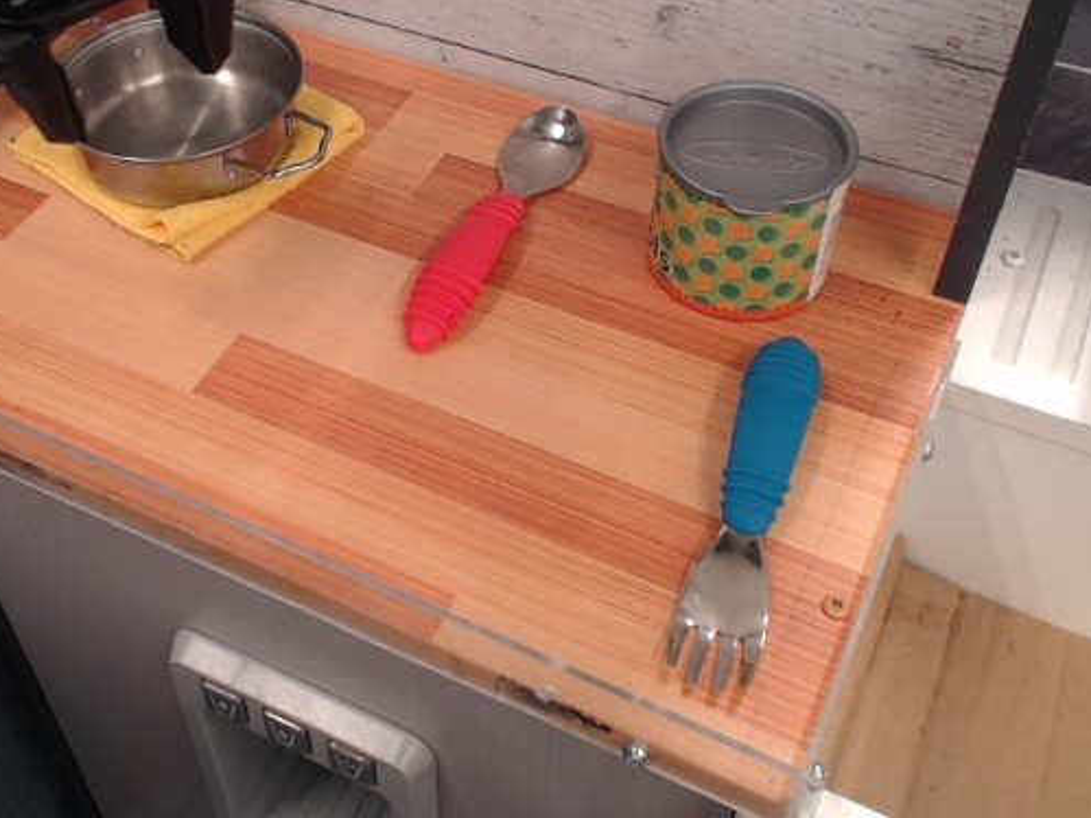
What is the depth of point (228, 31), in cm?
43.7
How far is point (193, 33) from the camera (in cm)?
44.2
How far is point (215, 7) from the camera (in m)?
0.425
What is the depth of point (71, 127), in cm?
42.1
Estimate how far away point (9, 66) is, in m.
0.389
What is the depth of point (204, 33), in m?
0.433
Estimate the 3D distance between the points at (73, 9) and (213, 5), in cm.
4.5
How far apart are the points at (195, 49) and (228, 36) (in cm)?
1.6
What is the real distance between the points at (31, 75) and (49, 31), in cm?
1.6
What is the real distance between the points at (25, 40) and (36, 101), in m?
0.023
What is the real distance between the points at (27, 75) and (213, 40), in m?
0.066
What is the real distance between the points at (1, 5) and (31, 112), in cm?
3.5
